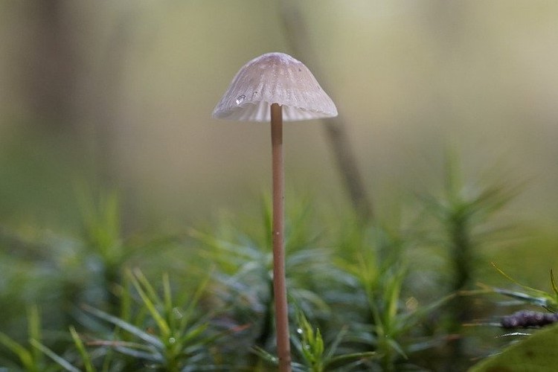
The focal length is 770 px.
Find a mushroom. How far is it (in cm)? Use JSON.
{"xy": [277, 104], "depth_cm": 14.1}
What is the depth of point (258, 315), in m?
0.17
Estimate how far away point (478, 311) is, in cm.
17.9
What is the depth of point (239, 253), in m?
0.18
